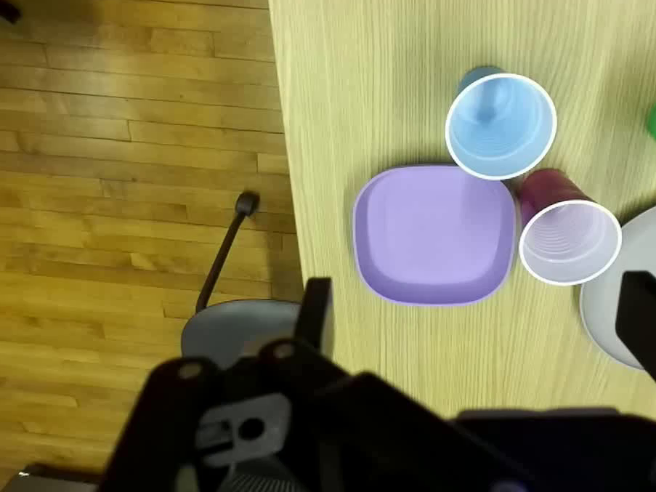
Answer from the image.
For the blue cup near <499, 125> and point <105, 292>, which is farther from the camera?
Point <105, 292>.

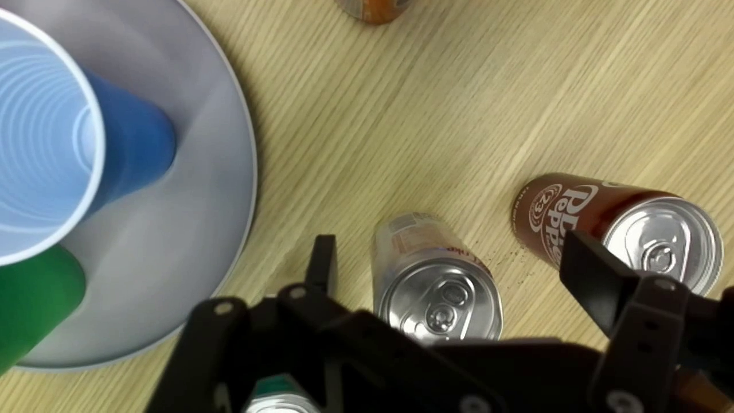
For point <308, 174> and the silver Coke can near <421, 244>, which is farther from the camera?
Point <308, 174>.

